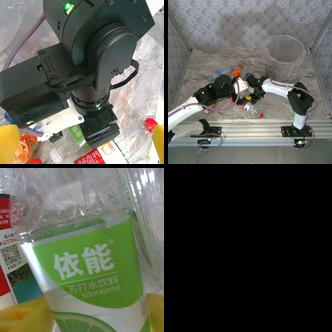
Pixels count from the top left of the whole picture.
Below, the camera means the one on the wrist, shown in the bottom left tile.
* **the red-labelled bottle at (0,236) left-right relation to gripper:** left
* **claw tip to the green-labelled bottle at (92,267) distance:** 4.6 cm
